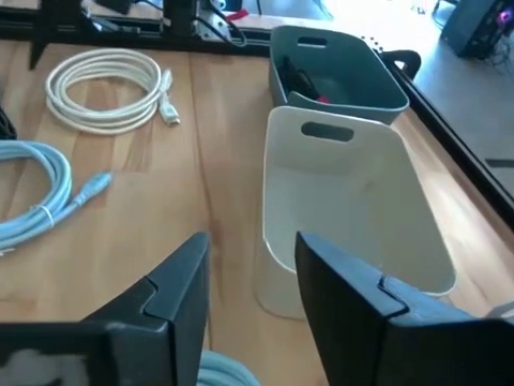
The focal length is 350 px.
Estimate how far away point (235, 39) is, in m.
0.604
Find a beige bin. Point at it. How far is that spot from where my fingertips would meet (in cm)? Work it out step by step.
Where the fingertips would meet: at (261, 251), depth ≈ 10.9 cm
Beige bin: at (357, 204), depth ≈ 39.1 cm
Forward = object depth - fingertip depth = 39.1 - 10.9 = 28.2 cm
Right of the fingertips ≈ 13.5 cm
Down from the fingertips ≈ -0.5 cm
Distance = sqrt(forward^2 + right^2 + down^2) = sqrt(28.2^2 + 13.5^2 + (-0.5)^2) = 31.3 cm
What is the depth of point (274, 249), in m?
0.335
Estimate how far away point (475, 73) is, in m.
2.788
